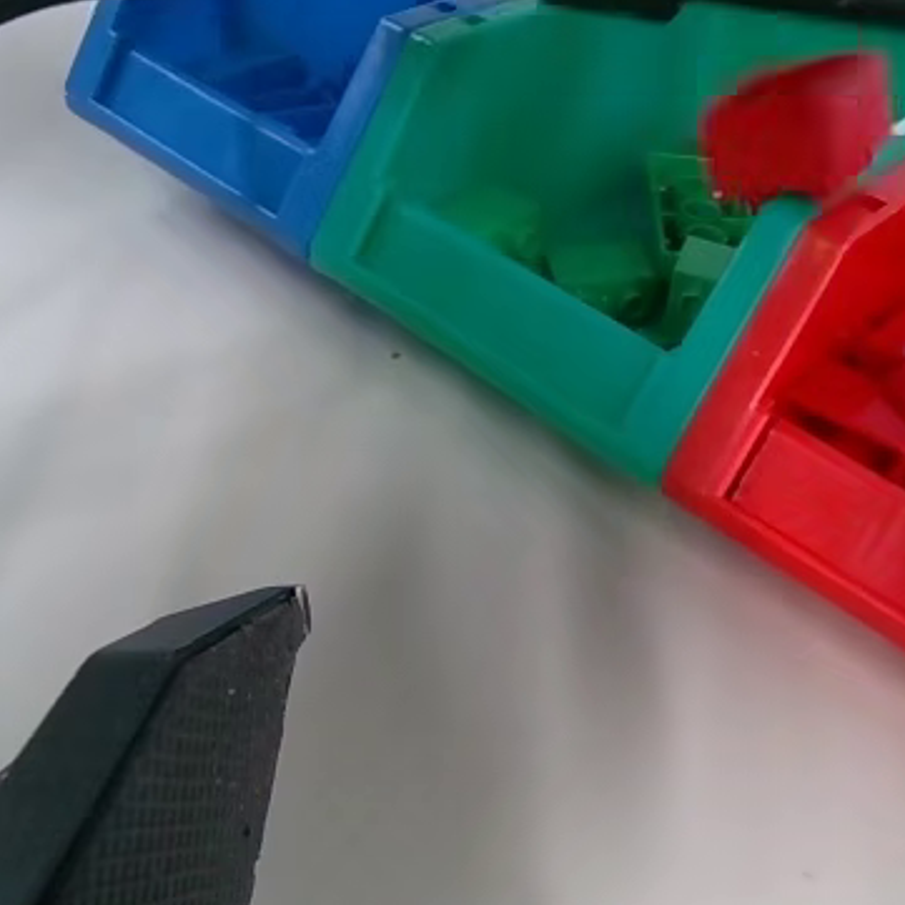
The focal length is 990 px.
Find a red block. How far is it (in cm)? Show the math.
Location: (798, 124)
Edges: (703, 150), (888, 119)
Size in pixels = √((888 − 703)² + (150 − 119)²) = 188 px
Real size ≈ 4.0 cm
Distance from the camera = focal length × real size ÷ size in pixels = 990 × 4.0 ÷ 188 = 21.1 cm
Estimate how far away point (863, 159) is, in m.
0.213
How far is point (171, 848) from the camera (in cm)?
7.0
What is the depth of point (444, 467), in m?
0.256
